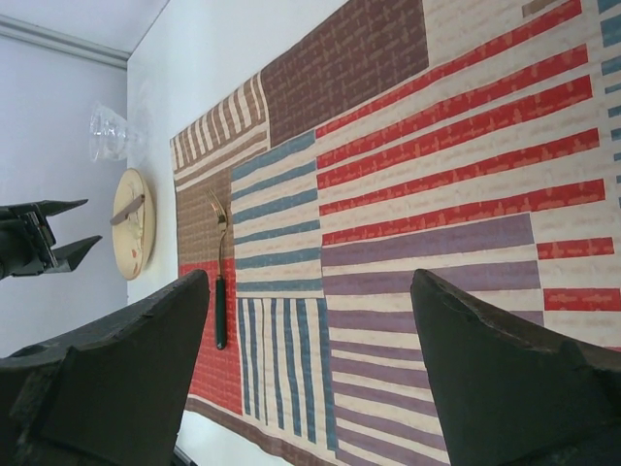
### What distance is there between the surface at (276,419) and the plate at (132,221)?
19.5 inches

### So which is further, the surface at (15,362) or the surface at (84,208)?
the surface at (84,208)

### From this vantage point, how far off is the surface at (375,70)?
11.2 inches

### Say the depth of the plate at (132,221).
27.8 inches

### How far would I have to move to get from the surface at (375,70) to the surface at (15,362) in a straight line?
11.0 inches

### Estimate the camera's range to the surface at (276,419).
14.7 inches

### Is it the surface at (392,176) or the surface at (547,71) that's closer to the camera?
the surface at (547,71)

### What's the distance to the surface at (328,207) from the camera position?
12.6 inches

